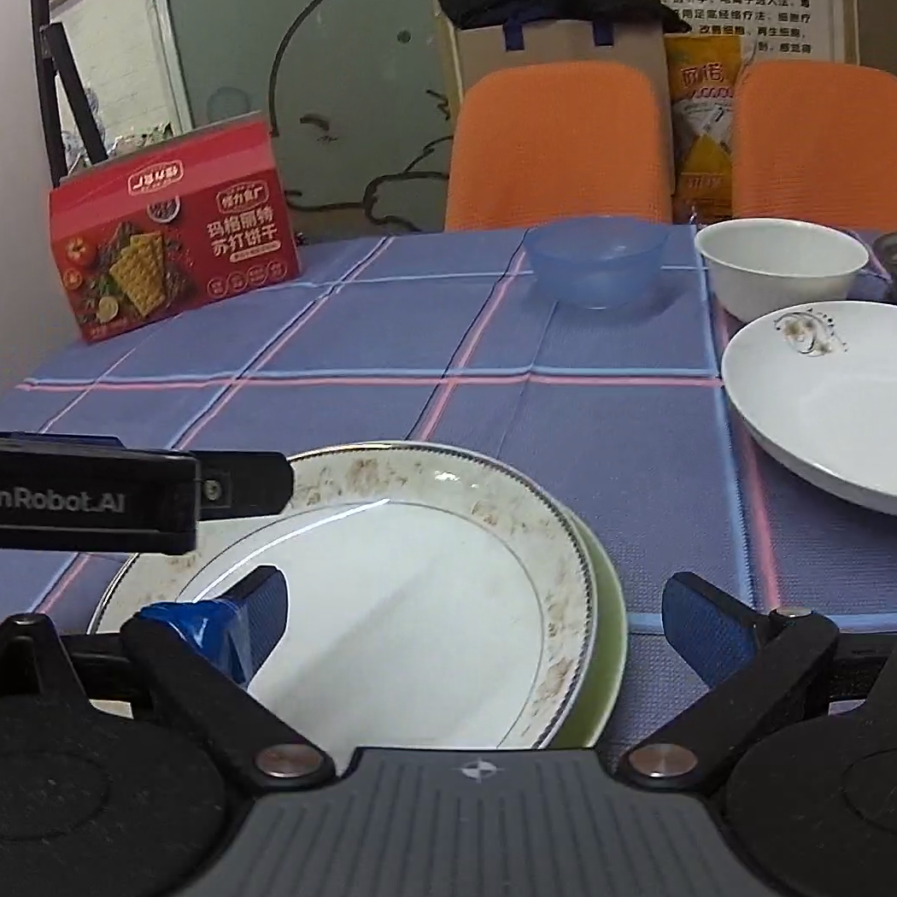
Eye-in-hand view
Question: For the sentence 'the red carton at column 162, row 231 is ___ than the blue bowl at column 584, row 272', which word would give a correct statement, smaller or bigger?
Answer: bigger

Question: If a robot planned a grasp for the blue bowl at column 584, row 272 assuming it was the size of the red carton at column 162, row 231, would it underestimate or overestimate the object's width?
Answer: overestimate

